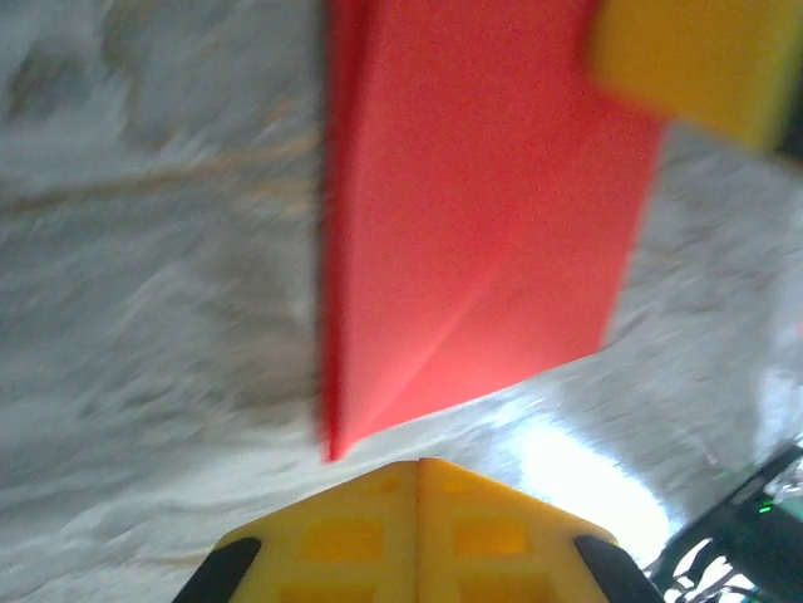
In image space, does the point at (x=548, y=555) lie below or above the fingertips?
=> Below.
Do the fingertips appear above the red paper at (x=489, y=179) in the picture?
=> No.
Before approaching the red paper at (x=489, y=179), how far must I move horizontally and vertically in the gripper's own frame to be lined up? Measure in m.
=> 0.015 metres to the right / 0.051 metres up.
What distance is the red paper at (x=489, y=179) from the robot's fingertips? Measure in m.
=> 0.063 metres.
